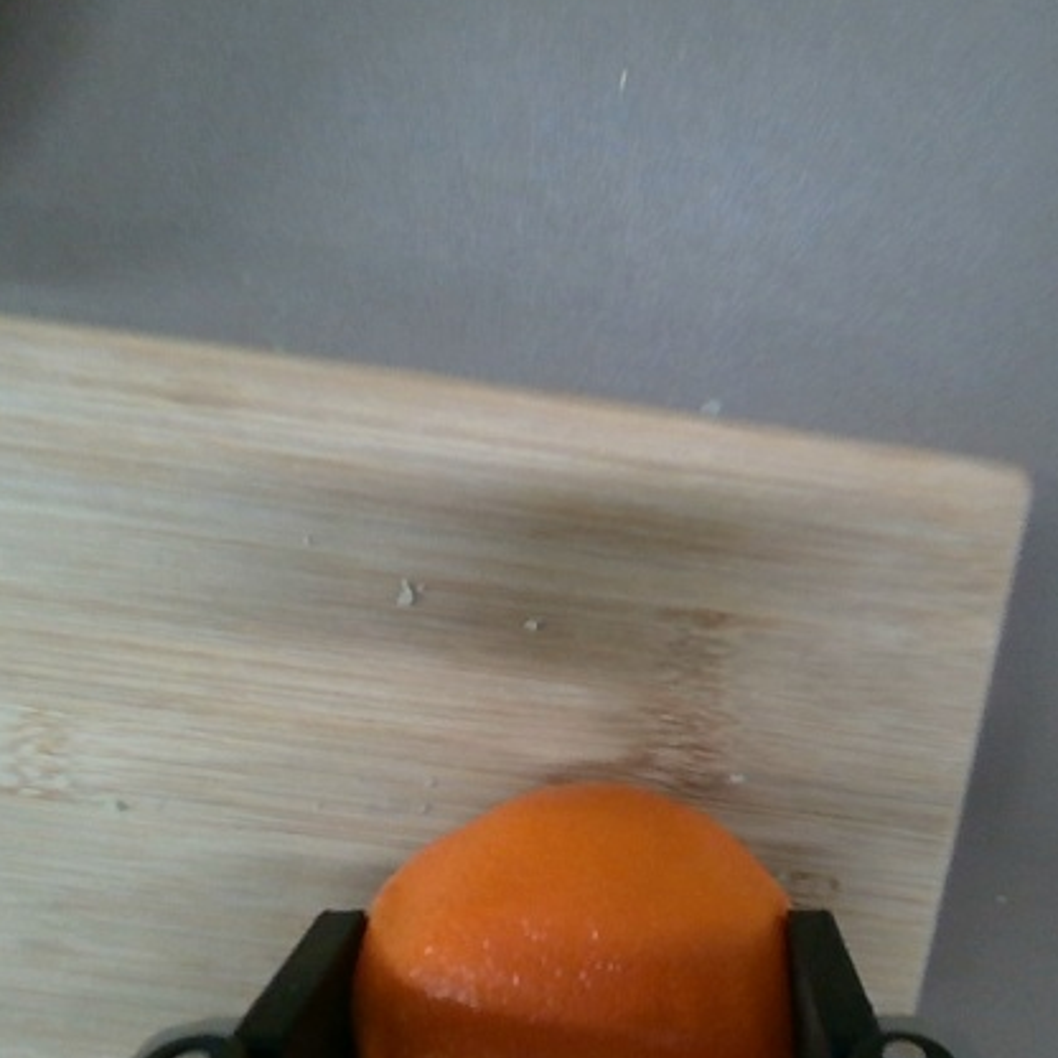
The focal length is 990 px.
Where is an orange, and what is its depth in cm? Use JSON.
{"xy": [573, 1008], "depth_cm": 13.0}
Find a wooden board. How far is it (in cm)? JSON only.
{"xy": [138, 715], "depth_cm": 18.7}
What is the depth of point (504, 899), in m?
0.140
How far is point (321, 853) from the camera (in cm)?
19.3
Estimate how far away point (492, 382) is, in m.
0.188
